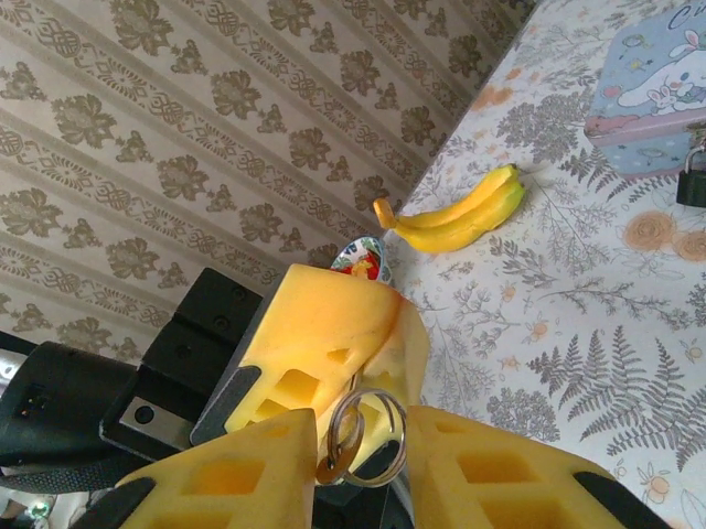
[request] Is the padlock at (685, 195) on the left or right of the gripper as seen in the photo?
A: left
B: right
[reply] B
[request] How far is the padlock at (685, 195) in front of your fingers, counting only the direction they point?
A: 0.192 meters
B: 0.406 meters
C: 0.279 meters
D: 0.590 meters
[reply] C
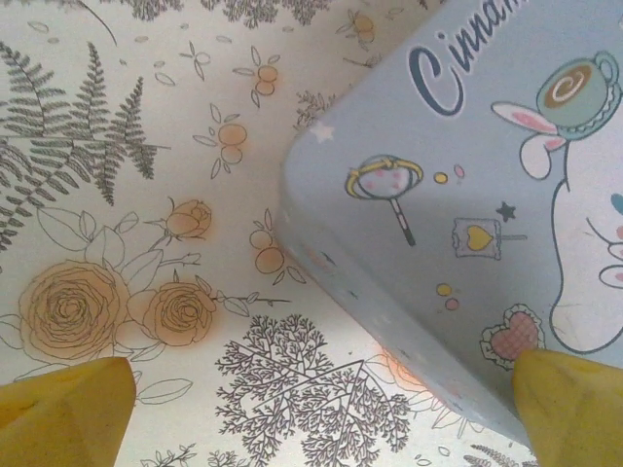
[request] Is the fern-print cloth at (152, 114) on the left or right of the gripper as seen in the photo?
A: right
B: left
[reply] B
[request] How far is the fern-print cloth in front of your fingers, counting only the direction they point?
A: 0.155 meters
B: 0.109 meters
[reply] B
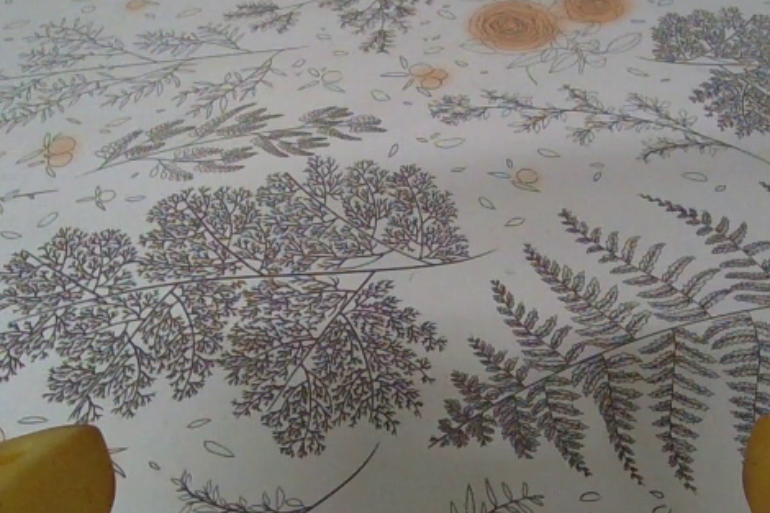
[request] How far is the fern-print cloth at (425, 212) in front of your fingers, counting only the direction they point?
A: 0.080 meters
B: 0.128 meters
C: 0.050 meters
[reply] B
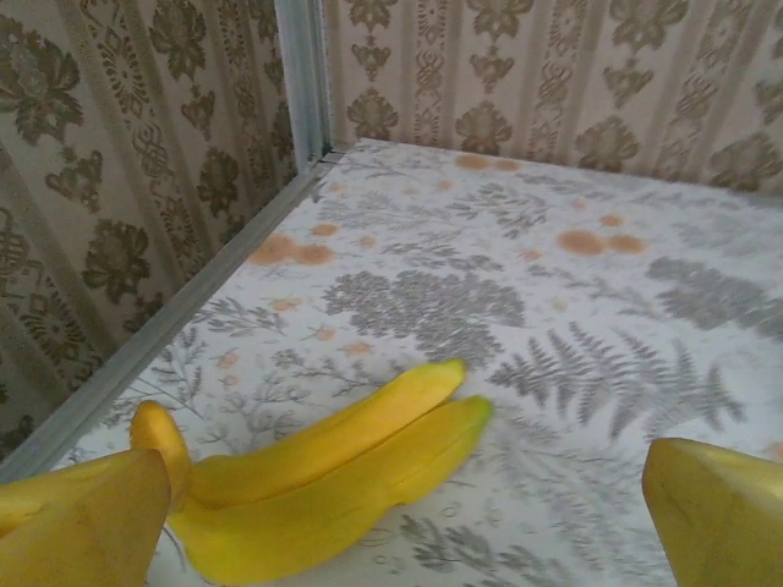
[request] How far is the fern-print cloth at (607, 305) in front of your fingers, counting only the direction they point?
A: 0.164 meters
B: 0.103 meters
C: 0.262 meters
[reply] C
